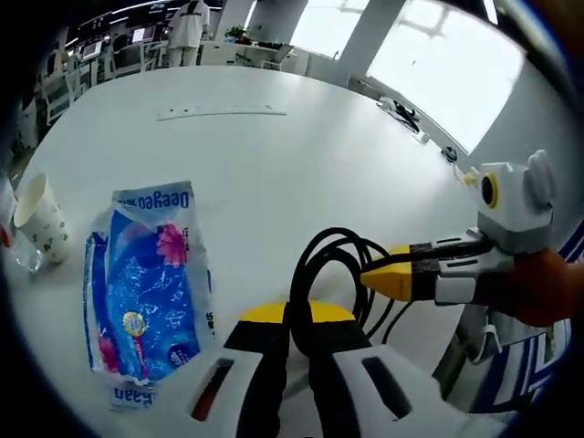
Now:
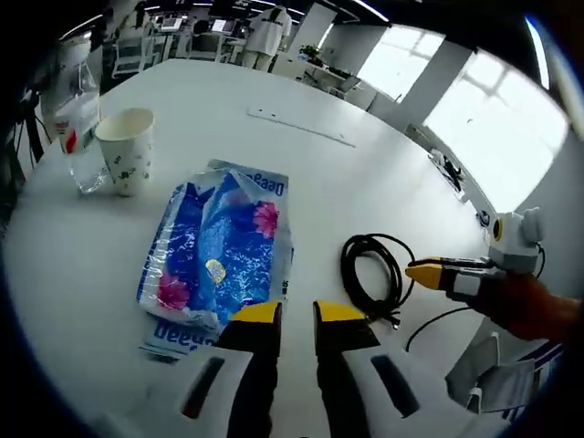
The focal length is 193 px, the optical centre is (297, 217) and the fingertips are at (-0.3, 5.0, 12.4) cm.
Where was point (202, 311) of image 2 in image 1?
[129, 374]
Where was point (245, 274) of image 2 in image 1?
[164, 317]
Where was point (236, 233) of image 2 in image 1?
[144, 272]
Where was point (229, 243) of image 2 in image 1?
[139, 286]
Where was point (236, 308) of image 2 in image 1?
[167, 359]
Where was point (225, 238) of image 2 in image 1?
[135, 283]
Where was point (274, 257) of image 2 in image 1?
[191, 287]
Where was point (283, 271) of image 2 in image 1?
[204, 301]
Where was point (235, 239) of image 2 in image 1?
[145, 280]
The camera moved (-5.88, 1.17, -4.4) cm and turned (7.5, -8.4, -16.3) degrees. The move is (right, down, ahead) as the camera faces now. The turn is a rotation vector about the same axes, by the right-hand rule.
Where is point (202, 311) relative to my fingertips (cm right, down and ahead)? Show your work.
In image 1: (129, 374)
Lens distortion: too large to triangulate
Depth ~ 9.9 cm
Right of the camera ~ -5.9 cm
Down from the camera ~ 5.9 cm
Offset = (right, down, depth) - fingertips = (-5.9, 5.9, 9.9) - (-0.3, 5.0, 12.4) = (-5.6, 0.9, -2.5) cm
Between the fingers? no
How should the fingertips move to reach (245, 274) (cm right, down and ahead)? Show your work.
In image 1: (164, 317)
Lens distortion: too large to triangulate
Depth ~ 15.5 cm
Right of the camera ~ -4.4 cm
Down from the camera ~ 4.8 cm
Offset = (right, down, depth) - fingertips = (-4.4, 4.8, 15.5) - (-0.3, 5.0, 12.4) = (-4.1, -0.2, 3.1) cm
Between the fingers? no
